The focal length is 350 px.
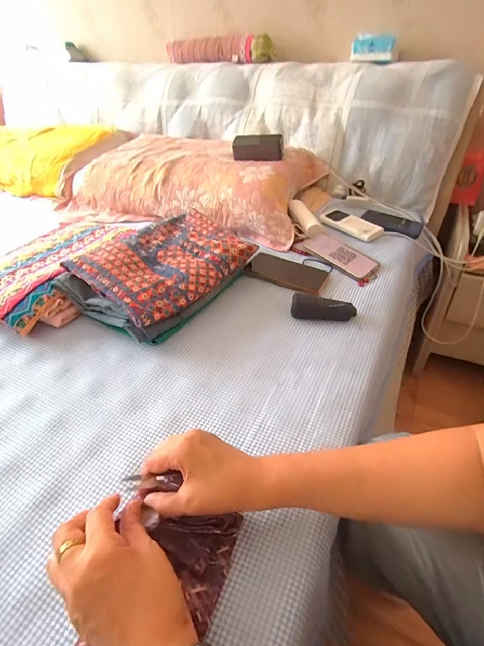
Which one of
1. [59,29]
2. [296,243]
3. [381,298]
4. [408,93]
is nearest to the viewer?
[381,298]

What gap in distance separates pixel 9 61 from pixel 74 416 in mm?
1922

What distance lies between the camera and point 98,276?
0.576 meters

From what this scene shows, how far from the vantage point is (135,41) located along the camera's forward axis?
136.7 cm

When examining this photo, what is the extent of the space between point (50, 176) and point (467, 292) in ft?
4.045

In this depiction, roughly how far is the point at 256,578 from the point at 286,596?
34 millimetres

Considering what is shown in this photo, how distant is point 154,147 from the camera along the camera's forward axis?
40.91 inches

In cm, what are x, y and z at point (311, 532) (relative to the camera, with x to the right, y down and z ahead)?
(7.9, 23.6, 39.5)

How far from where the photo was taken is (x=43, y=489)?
0.404m

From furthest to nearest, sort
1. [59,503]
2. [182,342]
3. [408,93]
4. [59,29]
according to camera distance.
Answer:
[59,29], [408,93], [182,342], [59,503]

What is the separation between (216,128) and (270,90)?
20.1cm

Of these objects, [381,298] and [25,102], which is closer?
[381,298]

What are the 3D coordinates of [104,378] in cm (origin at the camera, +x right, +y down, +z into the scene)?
(-20.6, 8.3, 52.6)

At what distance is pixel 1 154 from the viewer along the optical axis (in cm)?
111.8

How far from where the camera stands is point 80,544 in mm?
277

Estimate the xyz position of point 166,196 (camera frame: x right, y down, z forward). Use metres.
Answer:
(-0.193, -0.326, 0.903)

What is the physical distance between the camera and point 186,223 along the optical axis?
28.81 inches

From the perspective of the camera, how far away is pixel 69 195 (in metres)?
1.040

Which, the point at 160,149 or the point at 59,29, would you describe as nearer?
the point at 160,149

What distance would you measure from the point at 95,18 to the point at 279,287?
4.701 feet

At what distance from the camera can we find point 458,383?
1086 mm

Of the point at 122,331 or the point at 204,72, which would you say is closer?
the point at 122,331

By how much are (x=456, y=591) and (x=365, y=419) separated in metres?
0.198
